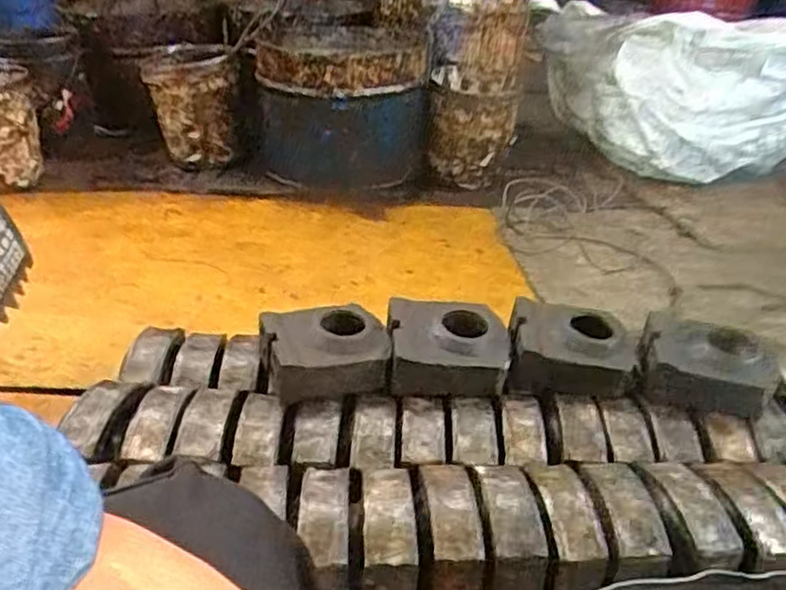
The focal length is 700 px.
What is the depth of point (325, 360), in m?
1.039
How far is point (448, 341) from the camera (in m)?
1.057
